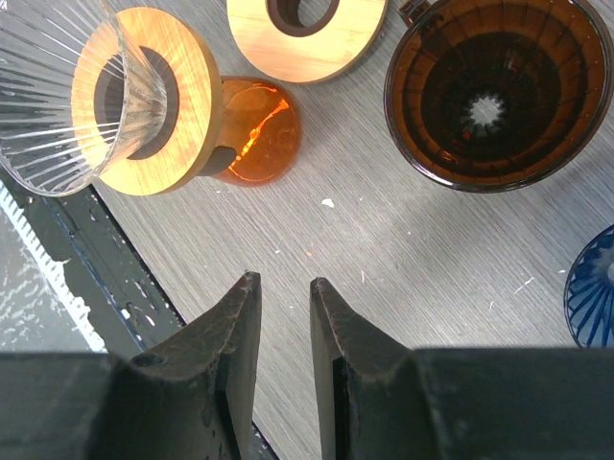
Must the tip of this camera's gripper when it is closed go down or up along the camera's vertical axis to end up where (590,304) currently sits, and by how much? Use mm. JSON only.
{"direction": "down", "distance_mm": 22}

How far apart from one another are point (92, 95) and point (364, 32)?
7.13 inches

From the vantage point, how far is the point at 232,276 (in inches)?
15.00

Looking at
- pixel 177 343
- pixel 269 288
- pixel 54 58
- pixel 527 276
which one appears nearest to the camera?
pixel 177 343

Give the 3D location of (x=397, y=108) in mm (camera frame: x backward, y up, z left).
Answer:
(-234, 68, -50)

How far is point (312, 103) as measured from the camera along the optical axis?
334 mm

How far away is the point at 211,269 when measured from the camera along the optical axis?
1.275 feet

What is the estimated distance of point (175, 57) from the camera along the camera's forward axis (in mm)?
210

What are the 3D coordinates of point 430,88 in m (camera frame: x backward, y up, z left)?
(-0.259, 0.087, -0.076)

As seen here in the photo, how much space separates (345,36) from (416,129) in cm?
9.7

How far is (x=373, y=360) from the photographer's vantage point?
7.6cm

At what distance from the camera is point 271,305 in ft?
1.210

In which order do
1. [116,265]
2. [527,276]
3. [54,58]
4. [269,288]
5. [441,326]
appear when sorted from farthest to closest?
[116,265] > [269,288] > [441,326] > [527,276] > [54,58]

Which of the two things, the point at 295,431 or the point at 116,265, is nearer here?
the point at 295,431

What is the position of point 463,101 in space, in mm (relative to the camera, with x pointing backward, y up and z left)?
(-288, 88, -107)

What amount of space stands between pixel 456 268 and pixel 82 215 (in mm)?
380

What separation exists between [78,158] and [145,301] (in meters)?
0.235

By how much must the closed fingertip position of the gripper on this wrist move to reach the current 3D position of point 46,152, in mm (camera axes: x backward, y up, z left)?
(-63, 60, 128)

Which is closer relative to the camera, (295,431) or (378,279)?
(378,279)

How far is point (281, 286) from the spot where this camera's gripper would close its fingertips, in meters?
0.217

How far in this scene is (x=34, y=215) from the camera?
467 mm

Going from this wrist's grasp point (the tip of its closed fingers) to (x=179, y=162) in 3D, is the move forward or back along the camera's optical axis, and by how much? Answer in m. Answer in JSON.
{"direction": "forward", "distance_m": 0.067}

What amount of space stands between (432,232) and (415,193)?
0.032 m

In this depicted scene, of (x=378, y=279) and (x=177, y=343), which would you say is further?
(x=378, y=279)

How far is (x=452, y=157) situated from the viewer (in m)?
0.248

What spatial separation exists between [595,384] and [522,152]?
0.234 meters

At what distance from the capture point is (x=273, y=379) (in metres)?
0.377
